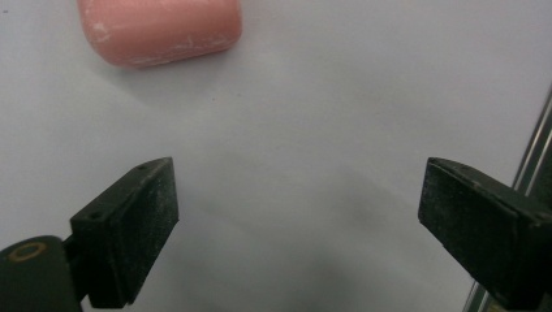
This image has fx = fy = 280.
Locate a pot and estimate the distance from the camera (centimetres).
No pot in view

